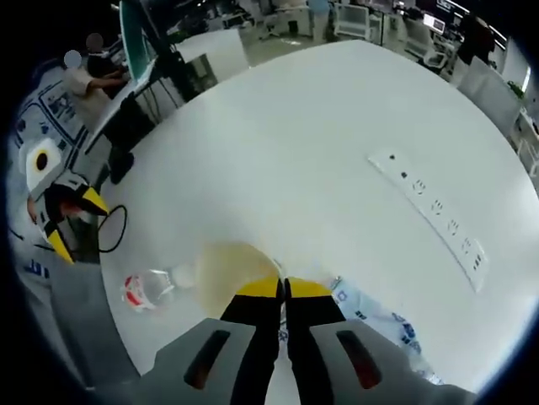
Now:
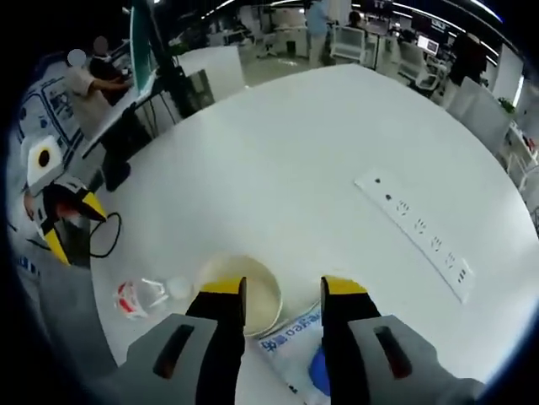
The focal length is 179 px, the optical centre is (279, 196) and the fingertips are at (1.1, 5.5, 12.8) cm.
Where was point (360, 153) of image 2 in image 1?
[371, 129]
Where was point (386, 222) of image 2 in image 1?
[401, 201]
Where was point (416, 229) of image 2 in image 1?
[433, 209]
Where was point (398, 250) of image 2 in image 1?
[415, 232]
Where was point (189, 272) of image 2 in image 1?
[193, 259]
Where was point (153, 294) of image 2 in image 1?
[160, 285]
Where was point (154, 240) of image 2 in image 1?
[159, 228]
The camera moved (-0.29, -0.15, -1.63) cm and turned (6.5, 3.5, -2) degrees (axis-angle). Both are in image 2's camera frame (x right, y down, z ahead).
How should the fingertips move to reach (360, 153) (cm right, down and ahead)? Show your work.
Match in image 1: (371, 129)
Lens distortion: too large to triangulate
Depth ~ 29.6 cm
Right of the camera ~ 14.8 cm
Down from the camera ~ -7.7 cm
Offset = (right, down, depth) - fingertips = (14.8, -7.7, 29.6) - (1.1, 5.5, 12.8) = (13.7, -13.2, 16.8) cm
Between the fingers? no
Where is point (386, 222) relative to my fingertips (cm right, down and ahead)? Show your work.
Match in image 1: (401, 201)
Lens distortion: too large to triangulate
Depth ~ 22.2 cm
Right of the camera ~ 15.3 cm
Down from the camera ~ 3.7 cm
Offset = (right, down, depth) - fingertips = (15.3, 3.7, 22.2) - (1.1, 5.5, 12.8) = (14.2, -1.8, 9.4) cm
Between the fingers? no
